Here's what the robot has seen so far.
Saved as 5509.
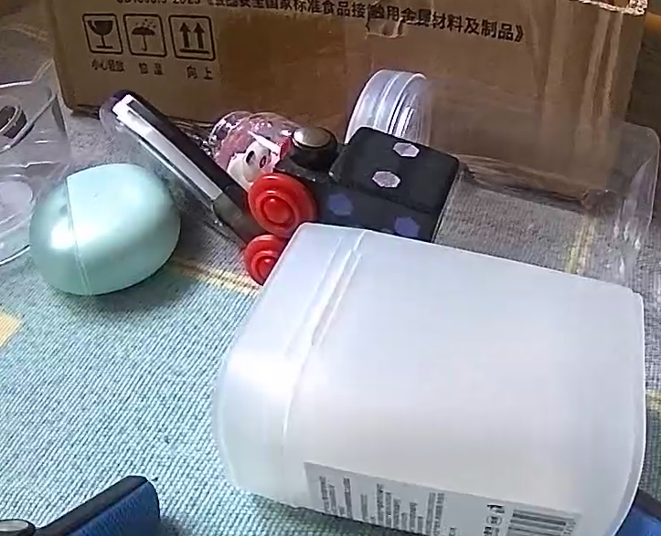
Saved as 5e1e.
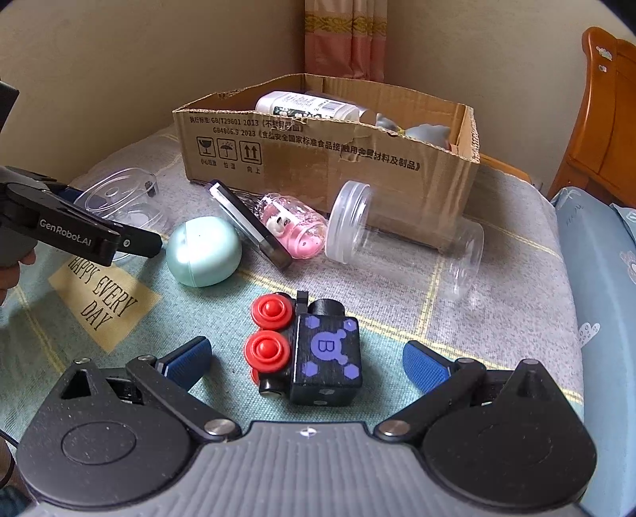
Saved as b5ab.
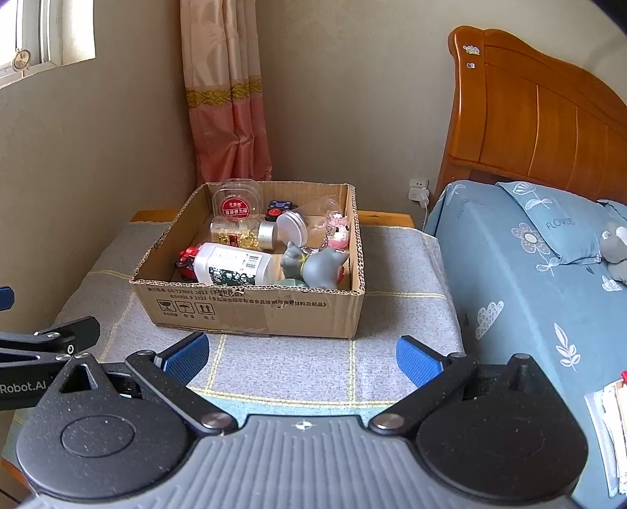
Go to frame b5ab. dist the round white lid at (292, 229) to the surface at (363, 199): 36.7 inches
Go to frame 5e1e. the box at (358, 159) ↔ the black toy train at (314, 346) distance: 4.9 inches
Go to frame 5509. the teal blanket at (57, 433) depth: 6.6 inches
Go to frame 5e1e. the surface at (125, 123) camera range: 15.2 inches
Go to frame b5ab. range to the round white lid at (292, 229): 15.6 inches
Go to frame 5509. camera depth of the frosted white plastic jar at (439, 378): 4.9 inches
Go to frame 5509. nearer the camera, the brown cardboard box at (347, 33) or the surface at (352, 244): the surface at (352, 244)
